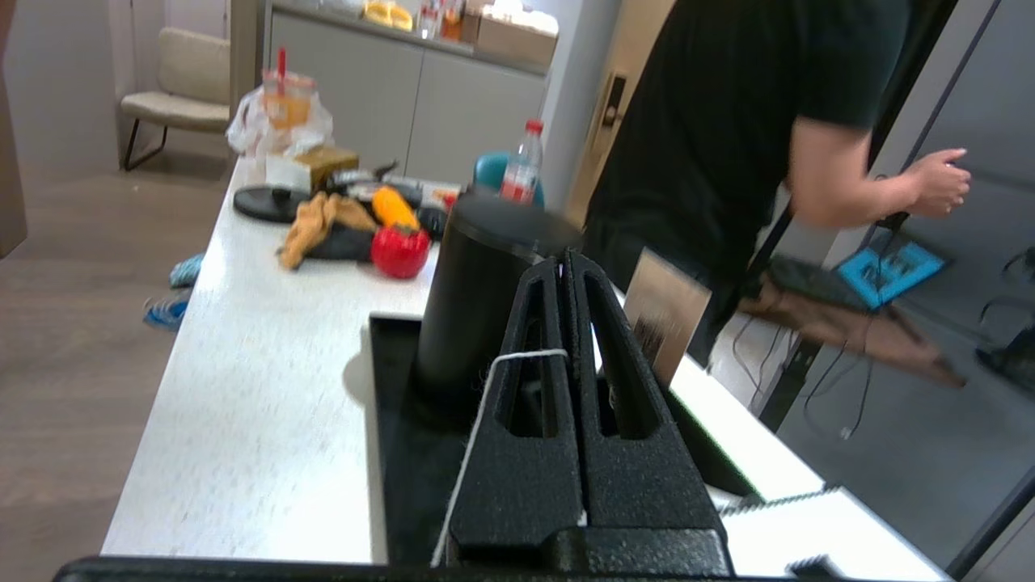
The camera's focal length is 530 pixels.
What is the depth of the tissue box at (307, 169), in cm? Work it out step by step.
Physical size ~ 16.0 cm
Opposite edges: (266, 177), (358, 161)
Apparent size = sqrt((358 - 266)**2 + (177 - 161)**2) = 93 px
Distance from the camera = focal length * physical size / apparent size = 530 * 16.0 / 93 = 91.2 cm
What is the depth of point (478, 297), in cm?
40.9
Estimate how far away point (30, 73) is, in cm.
232.0
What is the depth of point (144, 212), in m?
2.604
